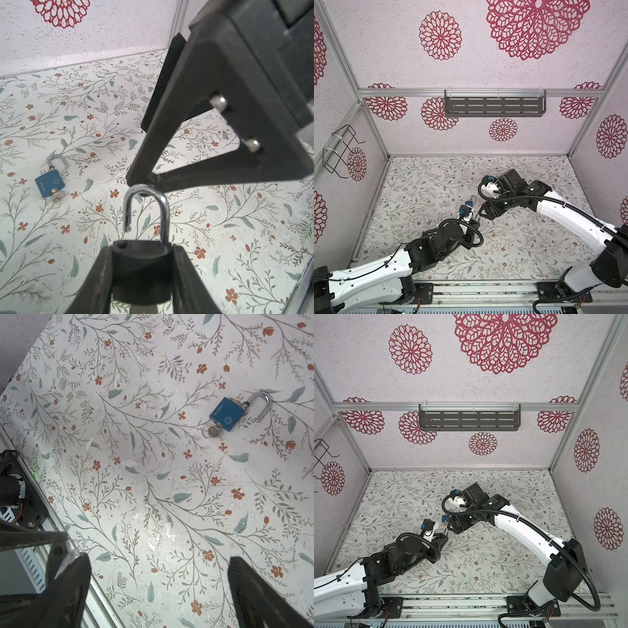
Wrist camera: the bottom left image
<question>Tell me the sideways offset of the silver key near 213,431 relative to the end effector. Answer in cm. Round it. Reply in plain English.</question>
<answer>Measured left/right from the fingertips, the silver key near 213,431 sits 9 centimetres right.</answer>
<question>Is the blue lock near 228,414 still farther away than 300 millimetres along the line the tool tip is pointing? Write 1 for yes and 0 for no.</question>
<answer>0</answer>
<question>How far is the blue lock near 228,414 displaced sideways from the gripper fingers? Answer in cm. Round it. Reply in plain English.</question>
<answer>Measured left/right from the fingertips, the blue lock near 228,414 sits 10 centimetres right.</answer>
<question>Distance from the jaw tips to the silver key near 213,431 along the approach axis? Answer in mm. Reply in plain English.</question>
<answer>Along where the gripper points, the separation between its tips and the silver key near 213,431 is 203 millimetres.</answer>
